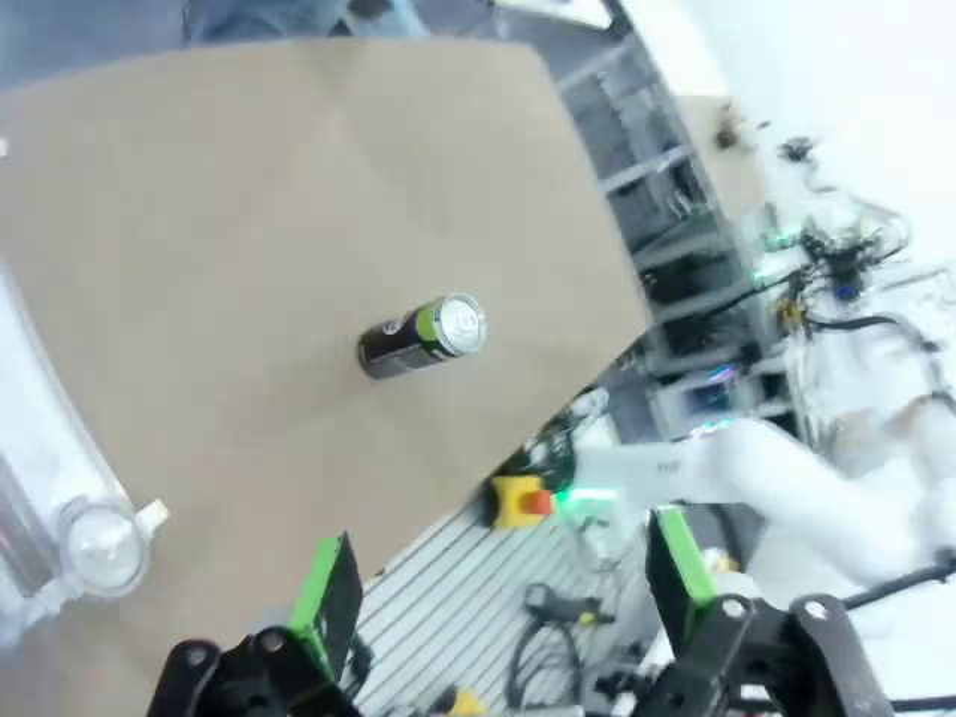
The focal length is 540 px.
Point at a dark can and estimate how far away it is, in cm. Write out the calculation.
Location: (442, 329)
Opposite edges: (412, 311), (430, 365)
Apparent size = sqrt((430 - 412)^2 + (365 - 311)^2) = 57 px
Real size ≈ 5.3 cm
Depth = focal length * real size / apparent size = 540 * 5.3 / 57 = 50.2 cm
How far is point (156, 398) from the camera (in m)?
0.395
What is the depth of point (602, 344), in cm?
89.5
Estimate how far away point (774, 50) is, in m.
3.107
